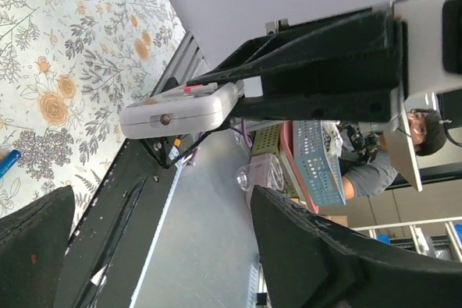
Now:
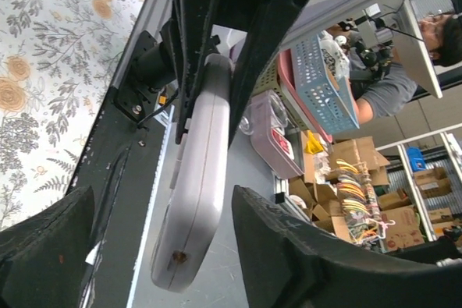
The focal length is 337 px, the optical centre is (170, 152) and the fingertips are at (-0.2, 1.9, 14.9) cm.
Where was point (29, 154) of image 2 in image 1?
[61, 167]
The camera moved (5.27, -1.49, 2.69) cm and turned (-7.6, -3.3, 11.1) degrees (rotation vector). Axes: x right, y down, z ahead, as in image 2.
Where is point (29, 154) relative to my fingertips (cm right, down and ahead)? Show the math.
In image 1: (61, 167)
Lens distortion: small
Without the rotation = (61, 167) rotated by (7.6, 3.3, -11.1) degrees = (83, 141)
Disparity in x = 83 - 29 = 54 px
Pixels from centre = 83 - 170 = -87 px
Depth = (focal length · move right - pixels from centre · move ahead) / disparity = (337 · 5.27 - (-87) · 2.69) / 54 = (1775.99 - (-234.03)) / 54 = 2010.02 / 54 = 37.2 cm
Right of the camera ≈ -15.7 cm
Down from the camera ≈ 0.3 cm
Offset = (right, down, depth) - fingertips = (-15.7, 0.3, 37.2) - (-0.2, 1.9, 14.9) = (-15.5, -1.6, 22.3) cm
Is that point where the fingertips would close? no
